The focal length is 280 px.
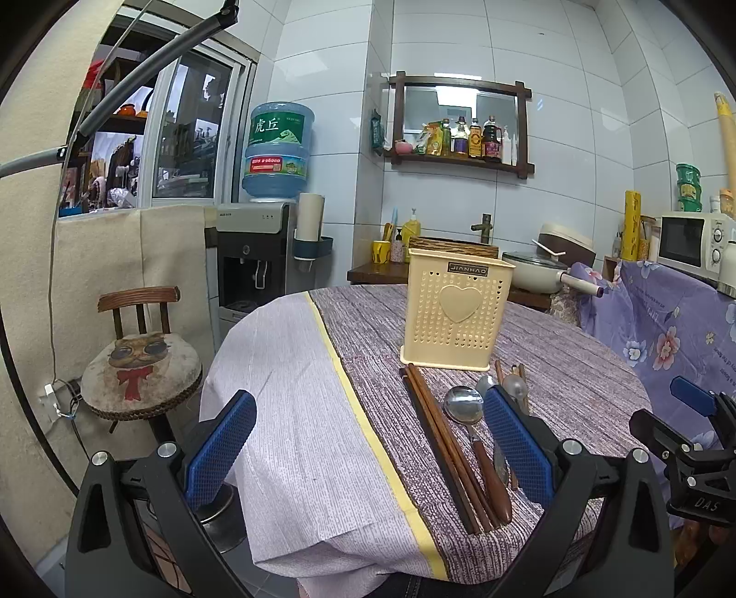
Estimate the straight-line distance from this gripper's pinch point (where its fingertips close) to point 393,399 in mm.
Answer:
184

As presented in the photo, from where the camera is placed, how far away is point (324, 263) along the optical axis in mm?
1158

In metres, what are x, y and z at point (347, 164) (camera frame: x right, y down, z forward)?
(-0.085, -0.573, 1.015)

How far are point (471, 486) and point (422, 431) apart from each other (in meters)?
0.082

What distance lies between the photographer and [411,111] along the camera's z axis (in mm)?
1222

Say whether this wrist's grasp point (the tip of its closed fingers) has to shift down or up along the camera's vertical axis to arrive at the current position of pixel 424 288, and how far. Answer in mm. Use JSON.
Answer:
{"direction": "up", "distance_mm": 60}

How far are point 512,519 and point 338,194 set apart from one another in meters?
1.122

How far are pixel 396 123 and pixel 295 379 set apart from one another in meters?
1.413

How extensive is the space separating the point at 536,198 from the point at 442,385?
1302 mm

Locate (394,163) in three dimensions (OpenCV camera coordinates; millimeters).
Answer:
(132, -755, 1327)

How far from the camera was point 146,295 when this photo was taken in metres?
0.580

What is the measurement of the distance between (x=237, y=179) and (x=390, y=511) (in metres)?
1.245

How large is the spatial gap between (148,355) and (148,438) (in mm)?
283

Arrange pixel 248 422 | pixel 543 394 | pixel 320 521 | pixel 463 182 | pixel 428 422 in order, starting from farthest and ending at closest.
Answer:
pixel 463 182 → pixel 543 394 → pixel 428 422 → pixel 320 521 → pixel 248 422

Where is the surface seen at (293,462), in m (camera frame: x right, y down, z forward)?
(-0.061, 0.125, 0.200)

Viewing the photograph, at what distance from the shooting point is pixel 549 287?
870mm

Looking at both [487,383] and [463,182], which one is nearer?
[487,383]

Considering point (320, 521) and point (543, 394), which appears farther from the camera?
point (543, 394)

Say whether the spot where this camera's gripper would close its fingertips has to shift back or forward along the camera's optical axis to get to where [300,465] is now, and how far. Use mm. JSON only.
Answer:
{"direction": "forward", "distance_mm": 68}

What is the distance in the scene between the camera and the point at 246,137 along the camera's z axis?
0.948m

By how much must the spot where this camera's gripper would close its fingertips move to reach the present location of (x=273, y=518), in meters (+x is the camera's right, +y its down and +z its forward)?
(-0.068, 0.114, 0.021)

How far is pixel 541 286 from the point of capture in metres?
0.879

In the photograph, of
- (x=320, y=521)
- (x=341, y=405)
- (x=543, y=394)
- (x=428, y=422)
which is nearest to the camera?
(x=320, y=521)

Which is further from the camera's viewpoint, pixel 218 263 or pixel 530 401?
pixel 218 263

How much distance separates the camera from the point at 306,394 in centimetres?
29.6

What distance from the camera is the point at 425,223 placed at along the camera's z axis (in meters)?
1.369

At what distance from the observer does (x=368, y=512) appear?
160 mm
